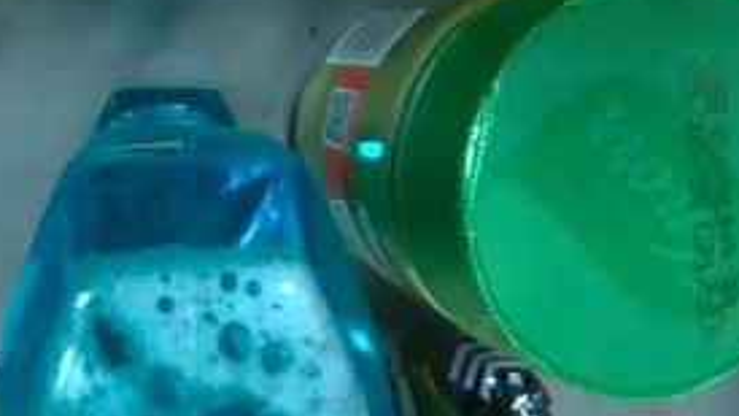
From the camera's point of view, is the spot at (17, 182) or the spot at (432, 144) farther away? -> spot at (17, 182)
From the camera's point of view, is the spot at (446, 68) or the spot at (508, 409) farther away? -> spot at (508, 409)
From the camera's point of view, is the spot at (20, 193) or the spot at (222, 339) farther away? -> spot at (20, 193)
what is distance of the spot at (613, 152) to the camera
Answer in inches. Round it. Digits only. -> 5
